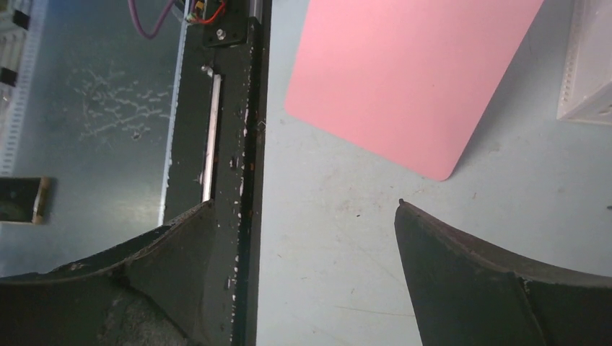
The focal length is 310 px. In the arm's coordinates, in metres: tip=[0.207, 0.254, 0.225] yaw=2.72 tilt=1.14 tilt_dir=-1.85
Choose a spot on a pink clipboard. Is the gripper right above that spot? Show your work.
Pink clipboard: at (402, 60)
Where the gripper would land: (363, 228)
Error right in the image ≈ 0.053 m
Error up in the image ≈ 0.162 m
Image right, in the arm's axes = (cos(yaw), sin(yaw)) = (cos(2.72), sin(2.72)) = (-0.912, 0.409)
Image up, in the arm's axes = (-sin(yaw), cos(yaw)) = (-0.409, -0.912)
Move = error right * image right + error up * image up = 0.053 * (-0.912, 0.409) + 0.162 * (-0.409, -0.912) = (-0.115, -0.126) m
Goal = tip + move = (0.207, 0.254) + (-0.115, -0.126) = (0.092, 0.128) m
Distance to move = sqrt((-0.115)^2 + (-0.126)^2) = 0.171 m
Lined up (within 0.02 m)? 0.171 >= 0.02, so no
